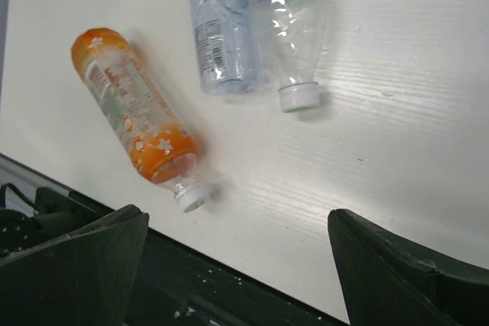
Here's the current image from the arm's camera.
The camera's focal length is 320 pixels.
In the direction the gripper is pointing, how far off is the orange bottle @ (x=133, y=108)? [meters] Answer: 0.167 meters ahead.
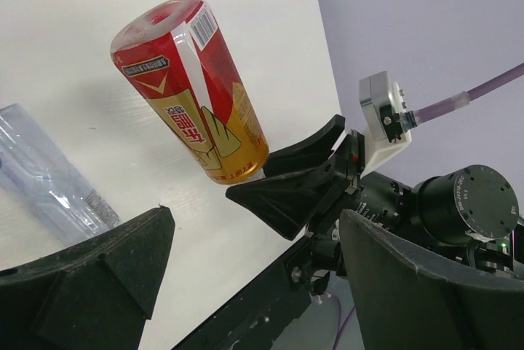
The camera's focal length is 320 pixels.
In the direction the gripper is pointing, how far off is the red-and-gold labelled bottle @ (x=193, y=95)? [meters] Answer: 0.096 meters ahead.
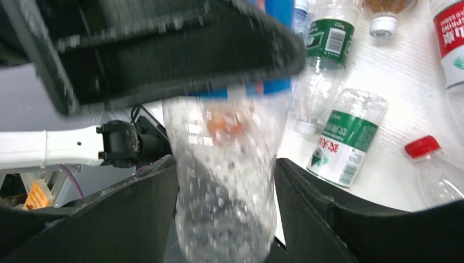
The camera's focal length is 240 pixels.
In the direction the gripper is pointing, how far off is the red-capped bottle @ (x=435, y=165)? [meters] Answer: 0.073 meters ahead.
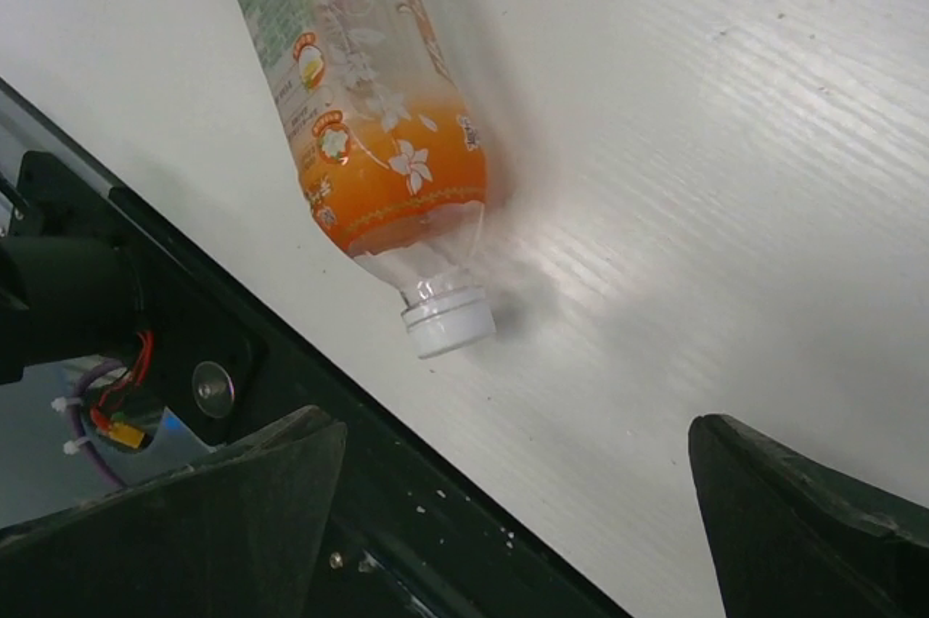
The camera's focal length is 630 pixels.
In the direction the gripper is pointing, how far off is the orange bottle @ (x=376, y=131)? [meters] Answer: 0.091 meters ahead.
